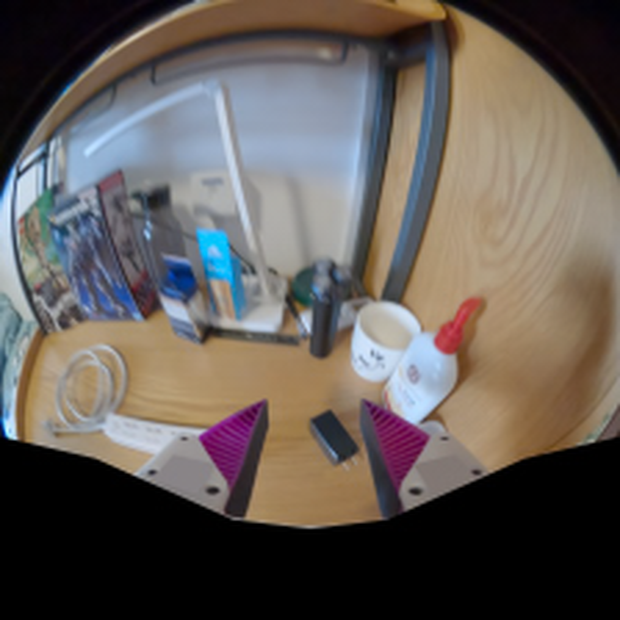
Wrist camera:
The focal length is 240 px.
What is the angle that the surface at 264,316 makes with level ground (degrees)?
7°

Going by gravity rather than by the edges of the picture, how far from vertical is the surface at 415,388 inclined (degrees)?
0°

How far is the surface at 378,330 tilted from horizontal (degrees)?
6°

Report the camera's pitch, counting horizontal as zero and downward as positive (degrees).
42°

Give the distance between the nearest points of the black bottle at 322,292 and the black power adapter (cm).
11.2 cm

